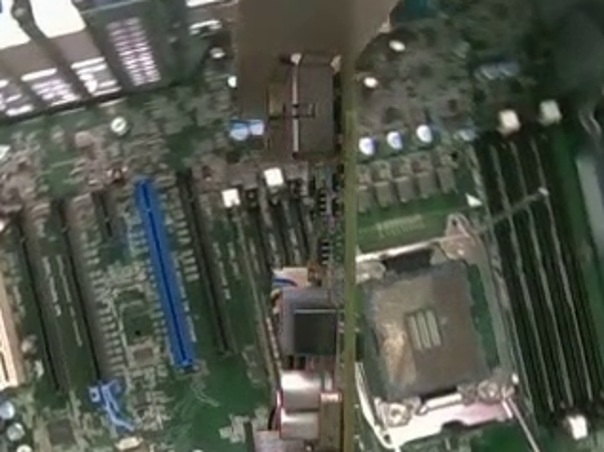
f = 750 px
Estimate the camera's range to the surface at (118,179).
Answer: about 358 mm
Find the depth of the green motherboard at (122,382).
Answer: about 350 mm
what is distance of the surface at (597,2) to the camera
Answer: about 332 mm
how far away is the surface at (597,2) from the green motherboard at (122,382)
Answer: about 270 mm
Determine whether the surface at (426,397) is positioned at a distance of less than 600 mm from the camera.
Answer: yes
